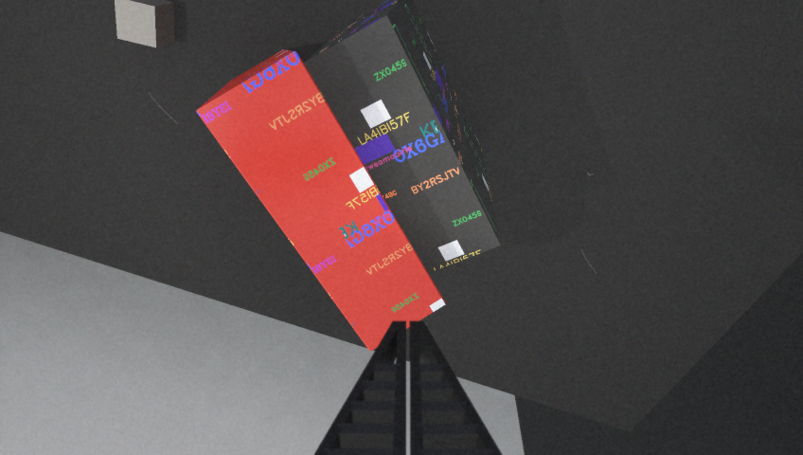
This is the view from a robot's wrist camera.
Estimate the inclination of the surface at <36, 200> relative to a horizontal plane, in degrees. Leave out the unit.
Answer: 0
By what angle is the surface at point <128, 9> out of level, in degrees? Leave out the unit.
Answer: 0
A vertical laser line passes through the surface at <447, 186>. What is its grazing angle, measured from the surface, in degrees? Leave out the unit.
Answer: 90
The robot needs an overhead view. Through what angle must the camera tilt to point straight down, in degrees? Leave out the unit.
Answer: 30
